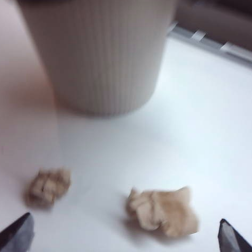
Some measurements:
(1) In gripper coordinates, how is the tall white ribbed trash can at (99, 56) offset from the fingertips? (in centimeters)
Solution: Left: 5.2 centimetres, then up: 0.1 centimetres, then forward: 22.1 centimetres.
